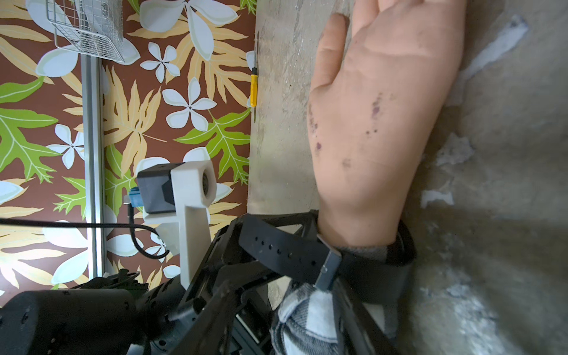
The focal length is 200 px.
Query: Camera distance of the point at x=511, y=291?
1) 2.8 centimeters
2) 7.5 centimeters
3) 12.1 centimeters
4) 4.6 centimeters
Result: 2)
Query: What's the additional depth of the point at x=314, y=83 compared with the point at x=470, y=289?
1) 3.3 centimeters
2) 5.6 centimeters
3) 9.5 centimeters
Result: 2)
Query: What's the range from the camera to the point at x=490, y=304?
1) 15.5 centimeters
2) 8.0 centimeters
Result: 2)
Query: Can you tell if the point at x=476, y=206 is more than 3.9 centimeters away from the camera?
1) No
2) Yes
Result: 2)
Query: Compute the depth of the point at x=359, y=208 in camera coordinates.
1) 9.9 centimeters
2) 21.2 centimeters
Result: 1)
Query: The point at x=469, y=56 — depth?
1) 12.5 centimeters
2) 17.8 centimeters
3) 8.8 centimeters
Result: 3)
